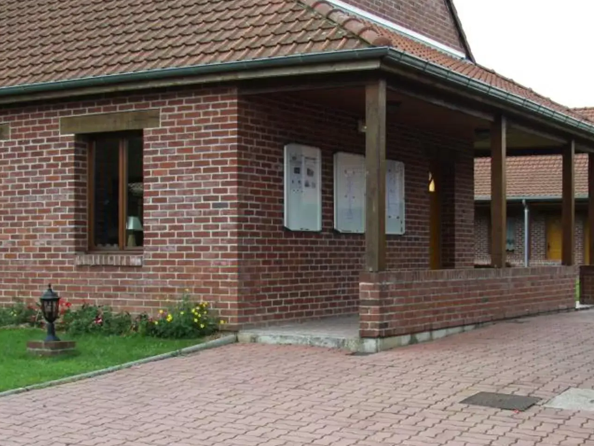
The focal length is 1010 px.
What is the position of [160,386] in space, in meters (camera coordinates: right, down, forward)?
(-1.25, 1.50, 9.25)

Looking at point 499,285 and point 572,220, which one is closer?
point 499,285

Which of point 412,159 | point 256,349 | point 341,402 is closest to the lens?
point 341,402

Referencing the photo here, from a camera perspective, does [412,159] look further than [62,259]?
Yes

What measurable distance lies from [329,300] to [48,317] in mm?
4185

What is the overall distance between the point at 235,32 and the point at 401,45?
6.64 ft

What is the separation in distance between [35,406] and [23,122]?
627cm

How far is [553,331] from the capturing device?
42.5 ft

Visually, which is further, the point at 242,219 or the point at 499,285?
the point at 499,285

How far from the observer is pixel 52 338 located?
36.0 feet

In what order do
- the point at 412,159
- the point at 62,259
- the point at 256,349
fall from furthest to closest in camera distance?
the point at 412,159
the point at 62,259
the point at 256,349

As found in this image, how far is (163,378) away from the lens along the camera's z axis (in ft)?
31.7

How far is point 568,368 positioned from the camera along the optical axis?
31.9ft

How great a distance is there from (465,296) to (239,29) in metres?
4.45

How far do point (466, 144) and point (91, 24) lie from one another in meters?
6.80

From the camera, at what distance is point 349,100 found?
1339 centimetres

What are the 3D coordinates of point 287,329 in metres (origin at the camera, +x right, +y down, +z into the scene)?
(-0.11, 1.27, 11.98)

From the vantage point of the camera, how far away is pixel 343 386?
9028 mm

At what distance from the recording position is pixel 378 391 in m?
8.77

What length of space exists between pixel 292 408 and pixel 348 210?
6.34m

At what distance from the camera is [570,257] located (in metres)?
17.0

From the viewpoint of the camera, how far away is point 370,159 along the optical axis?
11.1 m

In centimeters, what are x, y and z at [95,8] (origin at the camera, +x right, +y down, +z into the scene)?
(-290, -309, 1490)
